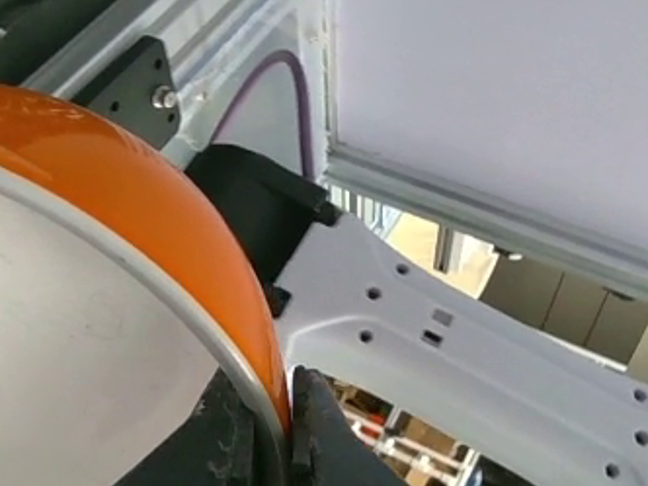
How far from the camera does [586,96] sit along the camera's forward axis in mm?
585

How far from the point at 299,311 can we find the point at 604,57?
0.359m

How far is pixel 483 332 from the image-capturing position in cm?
31.8

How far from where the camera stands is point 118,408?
16.4cm

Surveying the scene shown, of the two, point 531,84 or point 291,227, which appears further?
point 531,84

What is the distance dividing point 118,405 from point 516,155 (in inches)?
21.63

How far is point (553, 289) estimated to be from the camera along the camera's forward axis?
3.957m

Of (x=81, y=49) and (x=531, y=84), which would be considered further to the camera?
(x=531, y=84)

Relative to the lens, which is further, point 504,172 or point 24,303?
point 504,172

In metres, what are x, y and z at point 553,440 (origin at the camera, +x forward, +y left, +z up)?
(0.304, -0.091, -0.079)

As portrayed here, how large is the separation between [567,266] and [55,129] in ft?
2.112

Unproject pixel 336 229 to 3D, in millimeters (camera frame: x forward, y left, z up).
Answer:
(331, -5, 6)

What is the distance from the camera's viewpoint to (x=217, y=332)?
0.108m

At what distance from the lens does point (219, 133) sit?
54.2cm

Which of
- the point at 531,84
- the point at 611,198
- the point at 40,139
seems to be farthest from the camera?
the point at 611,198

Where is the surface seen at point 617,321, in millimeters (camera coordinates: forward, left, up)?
(3930, -1496, -401)

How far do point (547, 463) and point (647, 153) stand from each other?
1.203 ft

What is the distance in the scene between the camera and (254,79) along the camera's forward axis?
55.7 cm

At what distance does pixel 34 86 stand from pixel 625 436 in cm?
30.6

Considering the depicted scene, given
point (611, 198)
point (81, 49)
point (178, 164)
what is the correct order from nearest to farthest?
point (81, 49)
point (178, 164)
point (611, 198)

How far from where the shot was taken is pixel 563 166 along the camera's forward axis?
644mm

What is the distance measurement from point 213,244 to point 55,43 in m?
0.288

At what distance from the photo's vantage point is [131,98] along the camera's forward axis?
0.421 m
